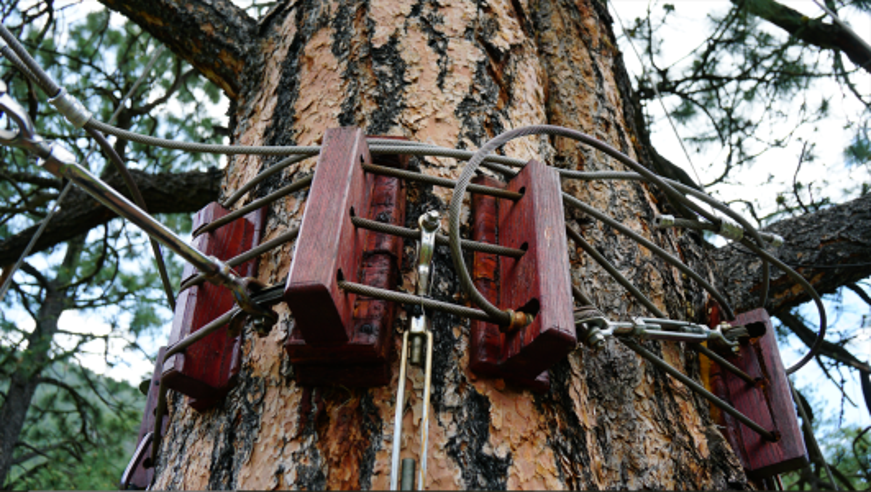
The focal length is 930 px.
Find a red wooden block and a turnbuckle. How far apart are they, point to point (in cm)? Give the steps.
Red wooden block: at (364, 309), depth ≈ 108.4 cm
Turnbuckle: at (652, 330), depth ≈ 126.1 cm
Gap across the image ≈ 37.7 cm
Depth gap = 126.1 - 108.4 = 17.7 cm
Distance = sqrt(gap across the image^2 + depth gap^2) = sqrt(37.7^2 + 17.7^2) = 41.6 cm
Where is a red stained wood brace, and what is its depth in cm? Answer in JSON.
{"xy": [351, 253], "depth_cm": 108.8}
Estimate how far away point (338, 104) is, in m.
1.401
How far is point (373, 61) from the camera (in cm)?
143.7
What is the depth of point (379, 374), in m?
1.077
